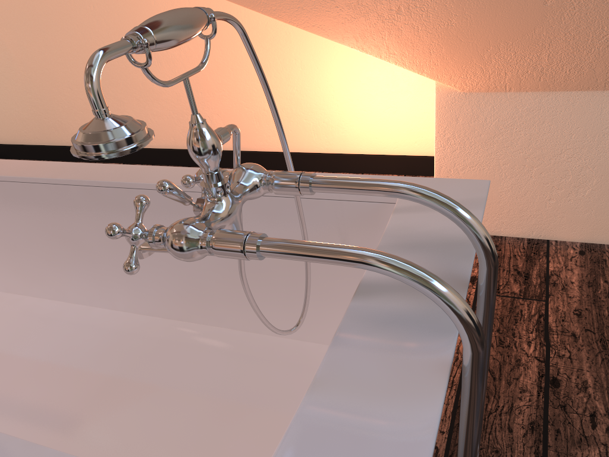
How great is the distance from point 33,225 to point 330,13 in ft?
3.27

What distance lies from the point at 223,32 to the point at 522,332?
6.19 ft

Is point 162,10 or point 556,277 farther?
point 162,10

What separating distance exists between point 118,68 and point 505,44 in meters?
2.09

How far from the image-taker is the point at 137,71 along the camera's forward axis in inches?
110

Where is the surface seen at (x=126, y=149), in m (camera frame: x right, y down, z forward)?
(-0.15, -0.08, 0.44)

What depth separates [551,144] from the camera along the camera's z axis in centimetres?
173

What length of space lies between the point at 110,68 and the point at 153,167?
195 cm

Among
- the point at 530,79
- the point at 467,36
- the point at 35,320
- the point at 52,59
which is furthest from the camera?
the point at 52,59

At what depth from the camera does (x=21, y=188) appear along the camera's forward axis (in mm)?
1269

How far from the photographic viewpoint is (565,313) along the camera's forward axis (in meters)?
1.60

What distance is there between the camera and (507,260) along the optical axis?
6.11 feet

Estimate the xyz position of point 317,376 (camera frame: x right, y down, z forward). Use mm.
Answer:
(14, 142, 588)

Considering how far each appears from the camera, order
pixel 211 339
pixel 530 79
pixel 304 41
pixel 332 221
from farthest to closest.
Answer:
pixel 304 41 > pixel 530 79 > pixel 211 339 > pixel 332 221

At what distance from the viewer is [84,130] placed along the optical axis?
442 millimetres

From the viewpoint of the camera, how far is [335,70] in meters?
2.41

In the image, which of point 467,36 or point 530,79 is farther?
point 530,79

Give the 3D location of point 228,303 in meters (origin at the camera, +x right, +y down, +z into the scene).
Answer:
(-0.18, 0.13, 1.24)

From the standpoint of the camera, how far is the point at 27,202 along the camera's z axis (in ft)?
4.24

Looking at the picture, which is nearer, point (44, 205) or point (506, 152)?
point (44, 205)

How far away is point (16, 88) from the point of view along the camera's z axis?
3.15 meters

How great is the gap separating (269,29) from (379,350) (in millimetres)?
2135

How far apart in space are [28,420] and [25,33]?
255cm
